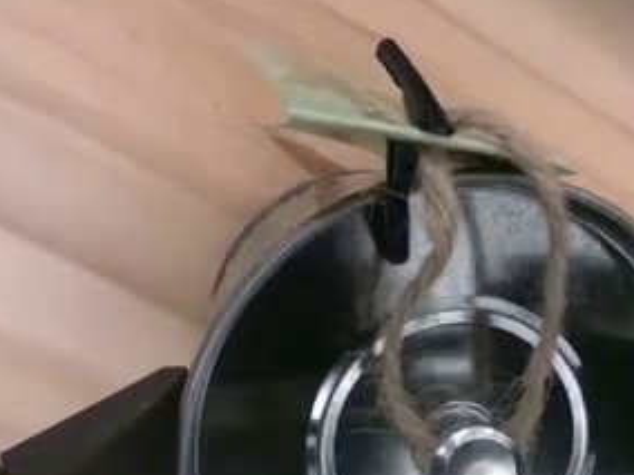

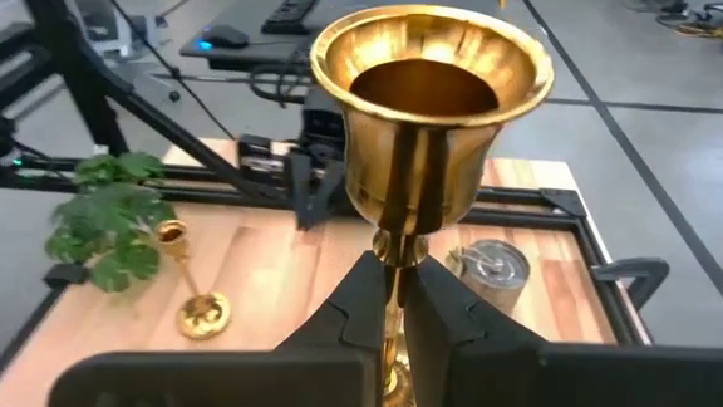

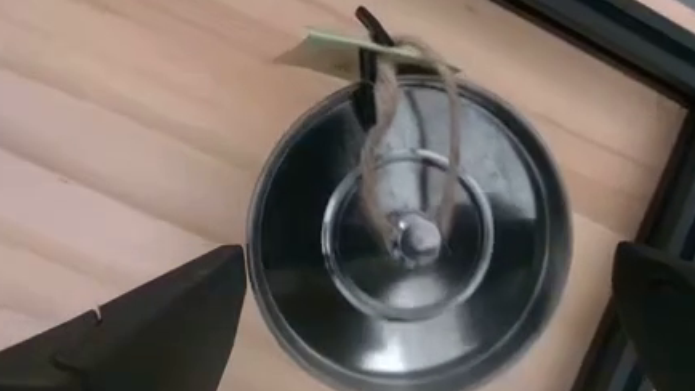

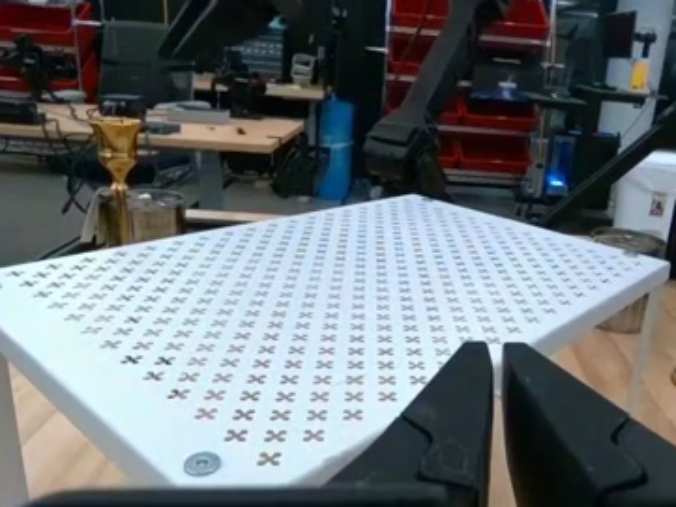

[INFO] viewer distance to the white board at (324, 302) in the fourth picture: 28.2 centimetres
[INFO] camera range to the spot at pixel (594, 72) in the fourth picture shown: 351.3 centimetres
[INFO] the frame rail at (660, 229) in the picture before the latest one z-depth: 20.9 centimetres
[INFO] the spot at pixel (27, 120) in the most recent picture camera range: 205.0 centimetres
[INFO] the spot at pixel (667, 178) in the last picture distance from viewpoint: 72.5 centimetres
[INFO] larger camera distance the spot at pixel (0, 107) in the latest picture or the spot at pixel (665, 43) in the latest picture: the spot at pixel (665, 43) in the latest picture
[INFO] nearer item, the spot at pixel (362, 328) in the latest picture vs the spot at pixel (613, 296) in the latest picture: the spot at pixel (362, 328) in the latest picture
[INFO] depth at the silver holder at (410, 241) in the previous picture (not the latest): 11.7 centimetres
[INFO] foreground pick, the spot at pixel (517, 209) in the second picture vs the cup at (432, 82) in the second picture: the cup at (432, 82) in the second picture
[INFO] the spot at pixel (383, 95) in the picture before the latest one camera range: 11.8 centimetres
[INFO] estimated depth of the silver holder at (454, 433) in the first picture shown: 8.7 centimetres
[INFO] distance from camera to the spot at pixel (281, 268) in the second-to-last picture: 12.3 centimetres
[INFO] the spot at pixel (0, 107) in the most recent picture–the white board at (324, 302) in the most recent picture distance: 209.7 centimetres
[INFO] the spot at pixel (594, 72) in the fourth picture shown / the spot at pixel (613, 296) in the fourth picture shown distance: 369.3 centimetres
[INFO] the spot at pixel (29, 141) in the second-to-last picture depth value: 19.6 centimetres
